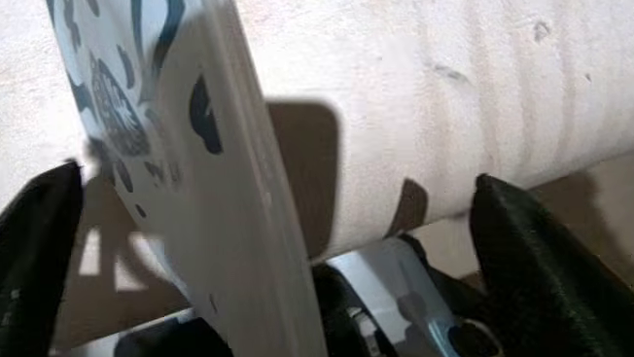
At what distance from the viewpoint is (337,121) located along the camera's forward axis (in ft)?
0.58

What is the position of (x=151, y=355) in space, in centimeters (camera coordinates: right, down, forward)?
(-18.1, 19.3, 66.5)

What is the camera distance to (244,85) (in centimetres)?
7.6

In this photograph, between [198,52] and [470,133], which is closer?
[198,52]

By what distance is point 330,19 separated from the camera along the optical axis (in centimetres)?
17.4

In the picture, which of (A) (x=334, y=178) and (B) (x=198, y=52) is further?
(A) (x=334, y=178)

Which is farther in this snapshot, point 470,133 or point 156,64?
point 470,133

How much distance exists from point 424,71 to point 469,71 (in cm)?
1.3

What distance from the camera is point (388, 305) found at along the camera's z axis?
70.8 centimetres

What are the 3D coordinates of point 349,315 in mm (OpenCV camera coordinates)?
(38, 170, 787)

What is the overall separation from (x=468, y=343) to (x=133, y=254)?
36.0 cm

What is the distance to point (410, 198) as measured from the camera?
0.615 feet

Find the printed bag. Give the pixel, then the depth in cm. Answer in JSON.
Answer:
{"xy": [174, 93], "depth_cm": 9.2}

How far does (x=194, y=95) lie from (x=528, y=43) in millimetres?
127

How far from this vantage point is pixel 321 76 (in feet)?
0.57

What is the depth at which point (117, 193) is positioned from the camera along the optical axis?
16.1 centimetres

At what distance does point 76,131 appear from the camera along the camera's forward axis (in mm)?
161

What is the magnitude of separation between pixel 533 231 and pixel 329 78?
0.276 ft
